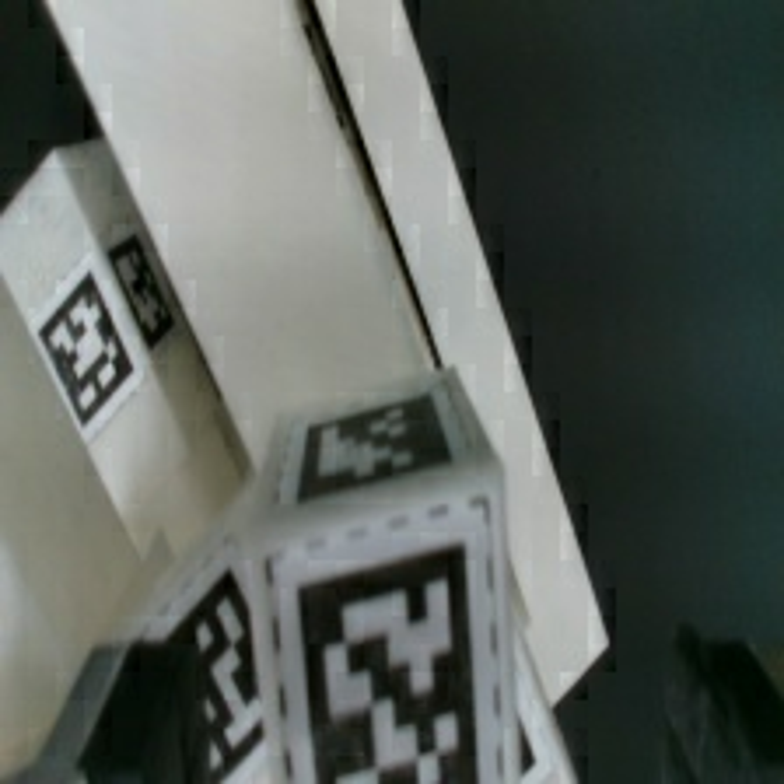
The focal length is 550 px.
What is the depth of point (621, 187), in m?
0.192
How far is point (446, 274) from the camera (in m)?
0.162
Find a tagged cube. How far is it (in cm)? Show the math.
Location: (379, 544)
Edges: (252, 591), (504, 575)
Size in pixels = √((504 − 252)² + (591 − 575)²) = 253 px
Real size ≈ 2.9 cm
Distance = focal length × real size / size in pixels = 550 × 2.9 / 253 = 6.3 cm
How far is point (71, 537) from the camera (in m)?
0.113
